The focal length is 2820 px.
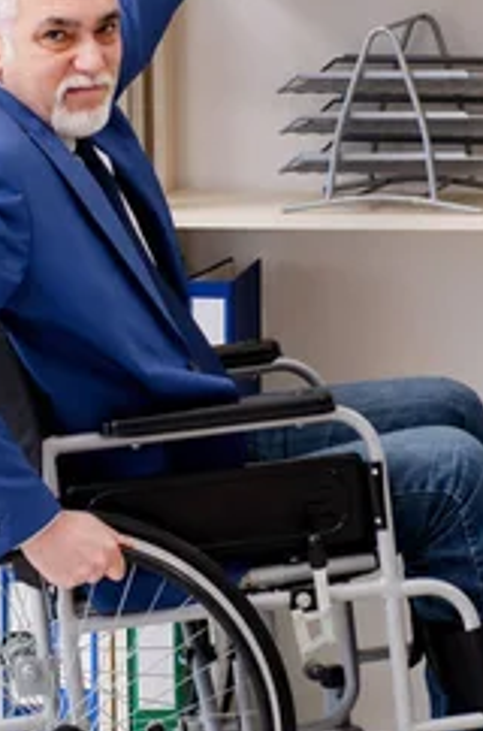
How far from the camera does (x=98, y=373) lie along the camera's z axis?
3.28 m

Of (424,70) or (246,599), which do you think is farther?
(424,70)

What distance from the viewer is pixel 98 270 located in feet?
10.7

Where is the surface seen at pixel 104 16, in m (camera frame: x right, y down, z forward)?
(-0.16, -0.41, 3.32)

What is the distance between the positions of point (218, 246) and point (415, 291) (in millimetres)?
293

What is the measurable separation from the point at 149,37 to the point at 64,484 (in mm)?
681

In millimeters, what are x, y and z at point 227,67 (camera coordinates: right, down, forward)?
(-20, -429, 4060)

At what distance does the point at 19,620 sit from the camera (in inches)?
159

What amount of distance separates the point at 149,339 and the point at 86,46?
354mm

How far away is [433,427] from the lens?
349cm

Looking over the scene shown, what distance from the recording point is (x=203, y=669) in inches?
133

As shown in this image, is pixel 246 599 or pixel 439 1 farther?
pixel 439 1

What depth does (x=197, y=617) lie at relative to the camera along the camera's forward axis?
3.22 meters

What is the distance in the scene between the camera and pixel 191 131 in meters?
4.09

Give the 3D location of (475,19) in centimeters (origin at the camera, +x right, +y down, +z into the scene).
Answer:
(33, -49, 398)

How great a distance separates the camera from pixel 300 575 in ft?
10.8

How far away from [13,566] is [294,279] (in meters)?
1.05

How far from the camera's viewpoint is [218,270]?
3.97 metres

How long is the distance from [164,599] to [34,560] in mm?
269

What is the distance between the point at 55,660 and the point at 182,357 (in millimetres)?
381
